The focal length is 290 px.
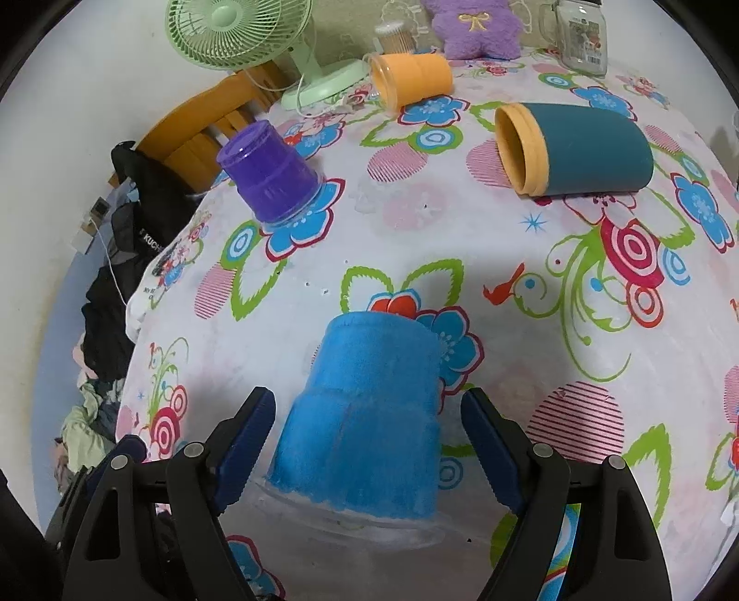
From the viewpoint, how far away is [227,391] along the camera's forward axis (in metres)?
0.185

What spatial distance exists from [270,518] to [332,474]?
112mm

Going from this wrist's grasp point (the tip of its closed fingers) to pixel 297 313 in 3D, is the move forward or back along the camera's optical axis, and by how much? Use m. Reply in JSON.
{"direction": "forward", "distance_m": 0.058}

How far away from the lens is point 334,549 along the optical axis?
117mm

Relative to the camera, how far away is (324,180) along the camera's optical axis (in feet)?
0.782

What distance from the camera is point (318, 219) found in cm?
21.8

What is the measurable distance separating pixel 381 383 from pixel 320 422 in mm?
24

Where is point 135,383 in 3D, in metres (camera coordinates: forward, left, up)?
(0.245, 0.273, -0.079)

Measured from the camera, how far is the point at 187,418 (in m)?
0.191

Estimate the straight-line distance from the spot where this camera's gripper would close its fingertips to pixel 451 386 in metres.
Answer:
0.041

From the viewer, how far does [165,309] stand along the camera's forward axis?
266 mm

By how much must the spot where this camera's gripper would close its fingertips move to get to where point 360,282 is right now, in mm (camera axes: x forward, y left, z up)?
(48, 5, 57)

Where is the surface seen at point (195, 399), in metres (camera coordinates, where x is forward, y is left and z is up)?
(0.195, 0.141, -0.068)

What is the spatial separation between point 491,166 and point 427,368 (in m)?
0.167

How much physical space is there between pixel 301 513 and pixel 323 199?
0.763 feet

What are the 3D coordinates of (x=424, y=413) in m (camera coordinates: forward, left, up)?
(0.092, -0.019, -0.033)

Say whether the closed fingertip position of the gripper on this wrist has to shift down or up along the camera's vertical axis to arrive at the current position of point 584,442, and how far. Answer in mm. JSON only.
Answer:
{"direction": "down", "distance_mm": 24}

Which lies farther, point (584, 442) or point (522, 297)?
point (522, 297)

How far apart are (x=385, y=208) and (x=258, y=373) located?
14.7 cm

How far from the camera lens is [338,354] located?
4.02 inches

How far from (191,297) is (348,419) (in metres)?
0.244

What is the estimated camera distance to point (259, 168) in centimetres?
18.6

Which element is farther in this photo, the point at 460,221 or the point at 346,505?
the point at 460,221

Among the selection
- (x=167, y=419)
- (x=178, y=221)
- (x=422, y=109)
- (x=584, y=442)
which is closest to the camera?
(x=584, y=442)

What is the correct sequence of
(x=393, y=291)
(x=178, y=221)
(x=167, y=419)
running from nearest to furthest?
(x=393, y=291) → (x=167, y=419) → (x=178, y=221)

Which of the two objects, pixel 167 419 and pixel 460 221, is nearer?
pixel 460 221

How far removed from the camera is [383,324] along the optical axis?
4.16 inches
